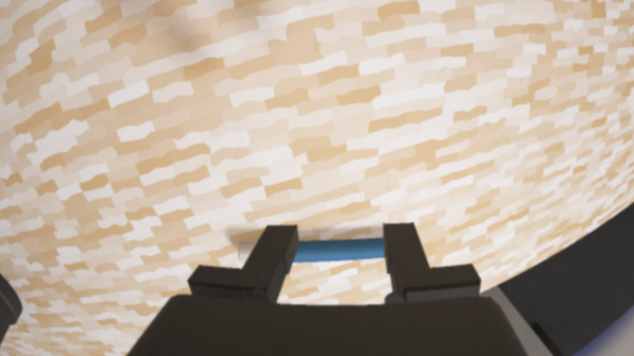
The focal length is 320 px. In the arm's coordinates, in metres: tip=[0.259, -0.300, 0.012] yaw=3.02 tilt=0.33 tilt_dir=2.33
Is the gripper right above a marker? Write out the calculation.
Marker: pixel (326, 250)
Going straight down, the gripper lands at: (312, 150)
Offset right in the picture ≈ 0.001 m
Offset up in the picture ≈ -0.074 m
Picture right, in the arm's axes = (cos(yaw), sin(yaw)) = (cos(3.02), sin(3.02)) = (-0.993, 0.121)
Picture up, in the arm's axes = (-sin(yaw), cos(yaw)) = (-0.121, -0.993)
Move = offset right × picture right + offset up × picture up = 0.001 × (-0.993, 0.121) + (-0.074) × (-0.121, -0.993) = (0.008, 0.074) m
New position = tip + move = (0.259, -0.300) + (0.008, 0.074) = (0.267, -0.226) m
Length of the move = √(0.008² + 0.074²) = 0.074 m
Lined up (within 0.02 m)? 0.074 ≥ 0.02, so no
